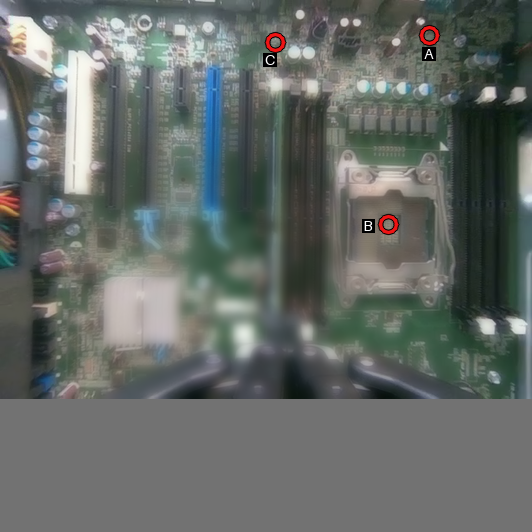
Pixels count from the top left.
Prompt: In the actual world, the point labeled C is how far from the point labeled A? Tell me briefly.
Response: Just about 10.8 cm.

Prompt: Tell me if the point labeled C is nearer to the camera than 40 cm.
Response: yes

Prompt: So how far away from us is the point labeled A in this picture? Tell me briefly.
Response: Estimated at 22.5 cm.

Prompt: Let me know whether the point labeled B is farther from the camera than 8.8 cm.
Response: yes

